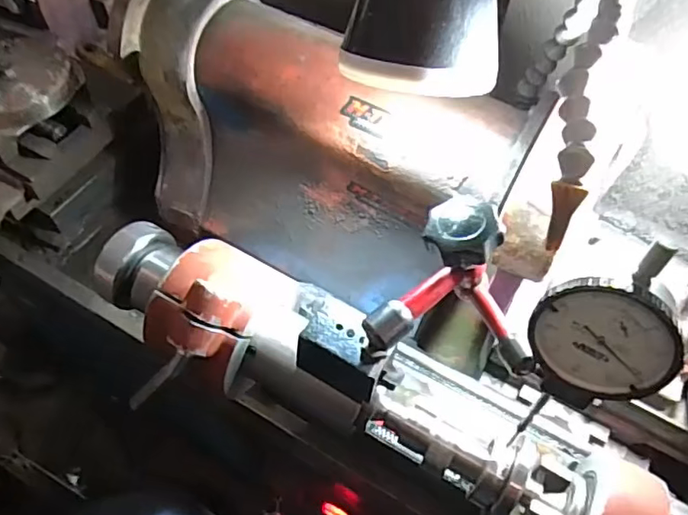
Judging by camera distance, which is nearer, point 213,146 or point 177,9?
point 177,9

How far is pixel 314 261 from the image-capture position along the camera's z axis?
54.0cm

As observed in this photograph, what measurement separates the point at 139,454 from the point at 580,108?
897 mm

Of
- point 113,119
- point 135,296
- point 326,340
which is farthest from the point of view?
point 113,119

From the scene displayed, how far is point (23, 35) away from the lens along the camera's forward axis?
5.070 feet

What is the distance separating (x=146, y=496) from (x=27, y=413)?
23.4cm

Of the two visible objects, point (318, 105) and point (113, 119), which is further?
point (113, 119)

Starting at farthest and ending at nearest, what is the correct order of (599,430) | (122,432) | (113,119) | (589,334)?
(122,432) > (113,119) > (599,430) > (589,334)

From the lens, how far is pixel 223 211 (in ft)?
1.820

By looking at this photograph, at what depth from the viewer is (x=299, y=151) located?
461 mm

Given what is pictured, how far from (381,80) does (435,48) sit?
29 mm

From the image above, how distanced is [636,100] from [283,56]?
38.2 centimetres

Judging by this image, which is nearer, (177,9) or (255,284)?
(255,284)

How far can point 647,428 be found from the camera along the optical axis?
1.450 ft

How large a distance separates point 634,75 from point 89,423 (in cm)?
88.5

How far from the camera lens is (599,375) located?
23.3 cm

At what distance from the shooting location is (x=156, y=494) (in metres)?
0.939

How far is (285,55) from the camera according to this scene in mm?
417

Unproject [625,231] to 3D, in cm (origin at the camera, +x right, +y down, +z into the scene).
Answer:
(31.8, -3.0, 63.8)

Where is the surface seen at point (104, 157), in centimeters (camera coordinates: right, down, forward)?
(-26.0, -10.9, 61.3)

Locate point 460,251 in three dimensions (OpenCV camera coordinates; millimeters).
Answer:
(53, -3, 257)

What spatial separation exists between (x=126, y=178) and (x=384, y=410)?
44.7 centimetres

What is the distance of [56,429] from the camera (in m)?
0.874
